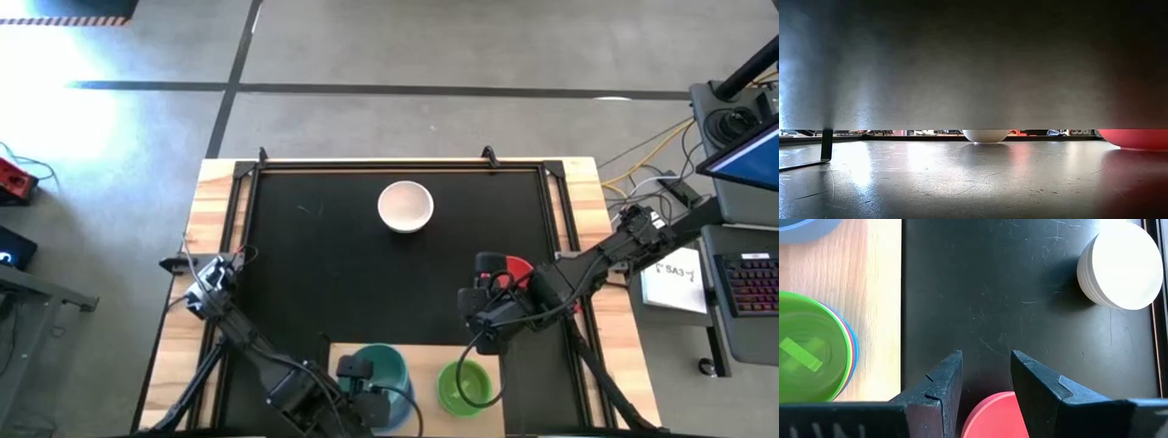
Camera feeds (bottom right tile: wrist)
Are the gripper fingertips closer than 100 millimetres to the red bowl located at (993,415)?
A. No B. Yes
A. No
